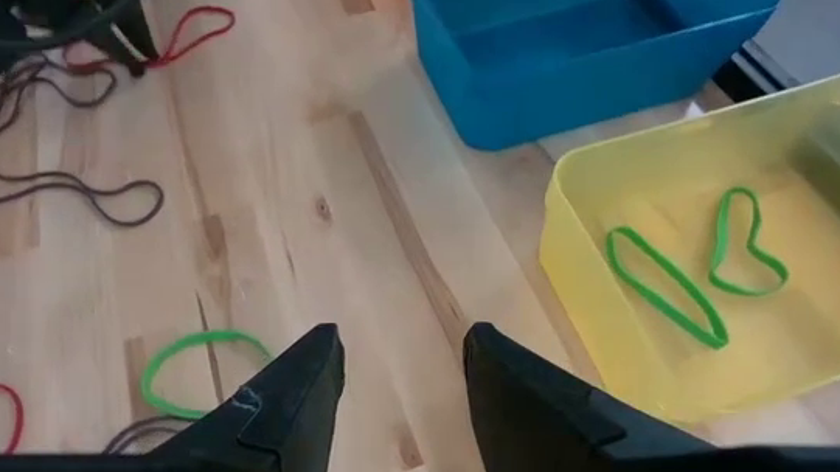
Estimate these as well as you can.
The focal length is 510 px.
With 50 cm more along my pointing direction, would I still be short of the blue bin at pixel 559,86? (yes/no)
no

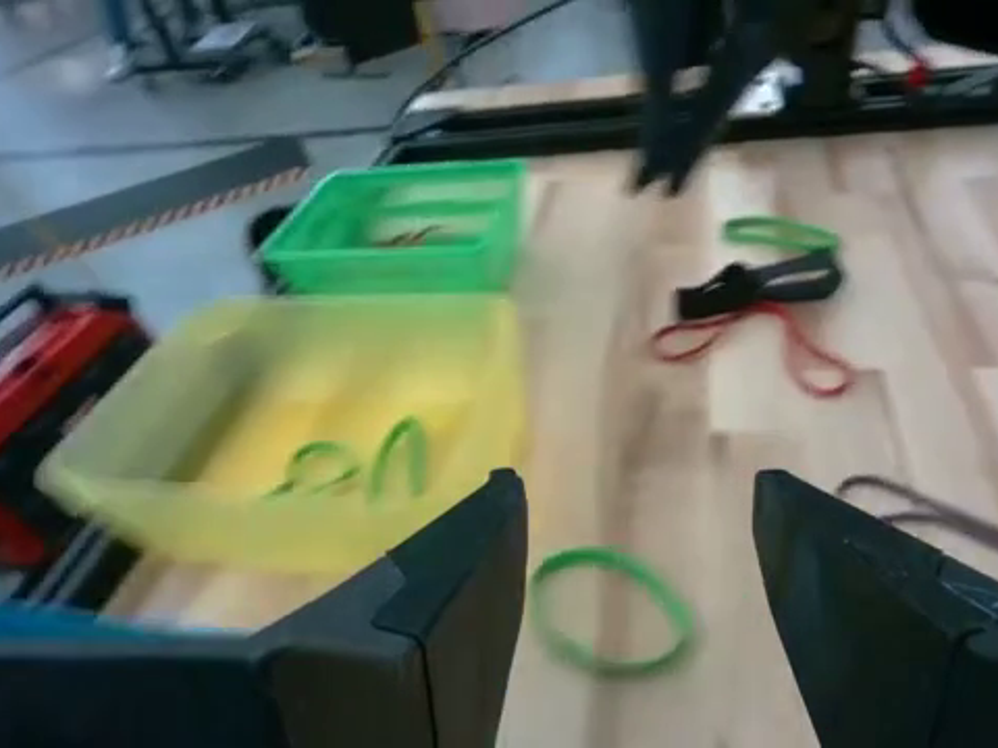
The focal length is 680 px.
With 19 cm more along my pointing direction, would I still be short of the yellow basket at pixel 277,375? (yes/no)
yes

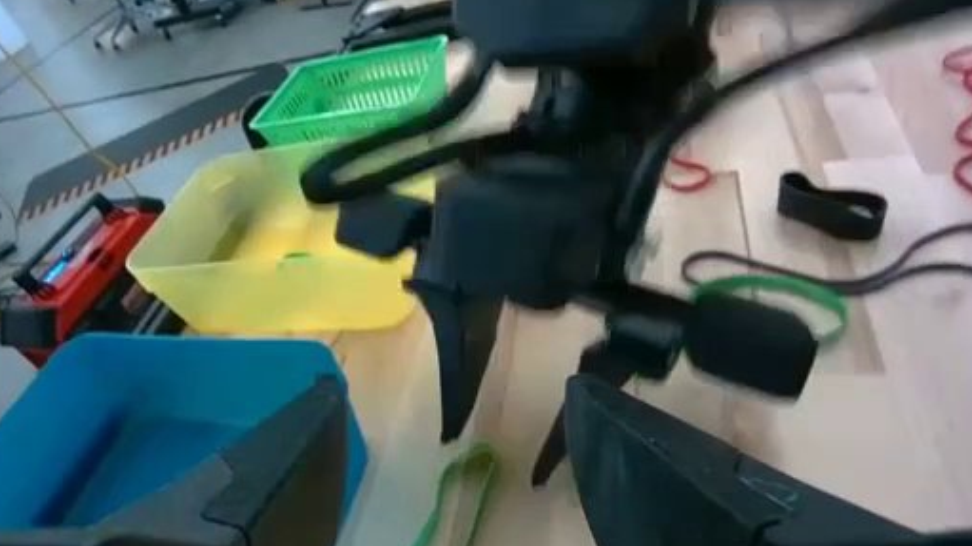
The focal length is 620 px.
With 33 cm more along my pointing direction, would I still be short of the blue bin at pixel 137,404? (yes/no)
no

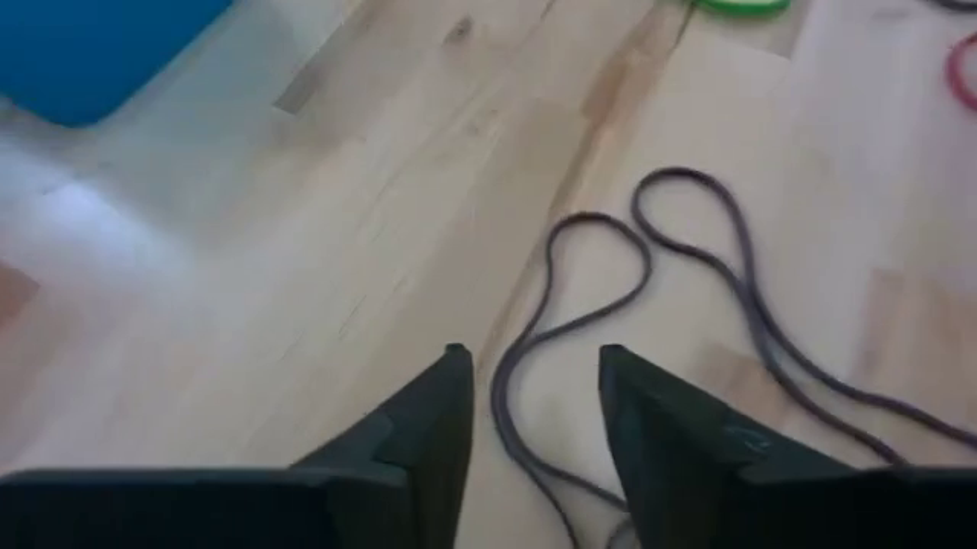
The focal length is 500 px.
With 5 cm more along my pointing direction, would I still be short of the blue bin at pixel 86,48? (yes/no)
yes

